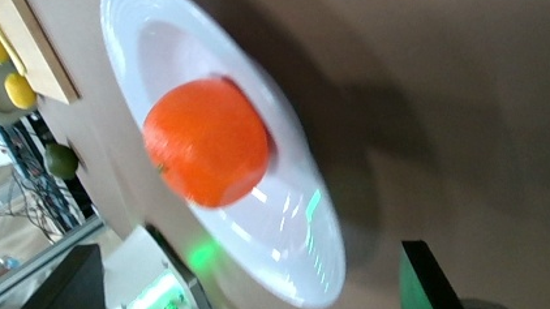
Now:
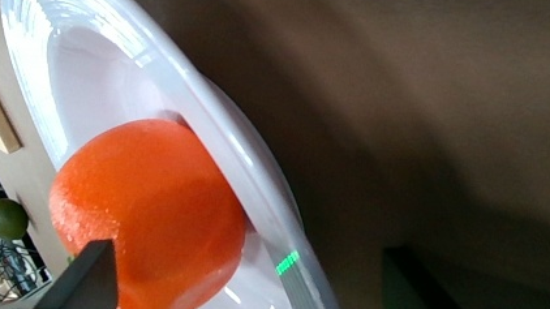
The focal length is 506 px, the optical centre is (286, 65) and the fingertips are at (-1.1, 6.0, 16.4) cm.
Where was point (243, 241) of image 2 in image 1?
[268, 158]
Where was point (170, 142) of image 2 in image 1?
[220, 93]
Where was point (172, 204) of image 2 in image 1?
[224, 130]
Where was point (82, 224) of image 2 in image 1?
[168, 143]
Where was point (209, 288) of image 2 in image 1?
[244, 182]
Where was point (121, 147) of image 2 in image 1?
[189, 96]
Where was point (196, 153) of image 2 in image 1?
[238, 99]
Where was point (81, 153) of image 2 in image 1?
[164, 100]
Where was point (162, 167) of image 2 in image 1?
[216, 108]
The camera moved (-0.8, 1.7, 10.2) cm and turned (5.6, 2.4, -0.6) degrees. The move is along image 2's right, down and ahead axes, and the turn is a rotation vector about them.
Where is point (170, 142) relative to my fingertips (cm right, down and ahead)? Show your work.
Same point in image 1: (220, 93)
Lens distortion: small
Without the rotation = (220, 93) rotated by (-5.6, -2.4, 0.6) degrees = (197, 143)
Disparity in x = 197 − 170 = 27 px
Pixels from centre = 197 − 286 = -89 px
Depth = (focal length × move right − pixels from centre × move ahead) / disparity = (506 × (-0.8) − (-89) × 10.2) / 27 = (-404.8 − (-907.8)) / 27 = 503 / 27 = 18.6 cm
Right of the camera = (x − centre x) × depth / focal length = (170 − 286) × 18.6 / 506 = -4.3 cm
Down from the camera = (y − centre y) × depth / focal length = (142 − 65) × 18.6 / 506 = 2.8 cm
Offset = (right, down, depth) − fingertips = (-4.3, 2.8, 18.6) − (-1.1, 6.0, 16.4) = (-3.2, -3.2, 2.2) cm
Would closing now pinch that exact spot? no
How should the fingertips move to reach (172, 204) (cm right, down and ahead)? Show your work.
Same point in image 1: (224, 130)
Lens distortion: small
Without the rotation = (224, 130) rotated by (-5.6, -2.4, 0.6) degrees = (200, 181)
Disparity in x = 200 − 172 = 28 px
Pixels from centre = 200 − 286 = -86 px
Depth = (focal length × move right − pixels from centre × move ahead) / disparity = (506 × (-0.8) − (-86) × 10.2) / 28 = (-404.8 − (-877.2)) / 28 = 472.4 / 28 = 16.9 cm
Right of the camera = (x − centre x) × depth / focal length = (172 − 286) × 16.9 / 506 = -3.8 cm
Down from the camera = (y − centre y) × depth / focal length = (204 − 65) × 16.9 / 506 = 4.6 cm
Offset = (right, down, depth) − fingertips = (-3.8, 4.6, 16.9) − (-1.1, 6.0, 16.4) = (-2.7, -1.4, 0.5) cm
Would closing now pinch that exact spot? maybe
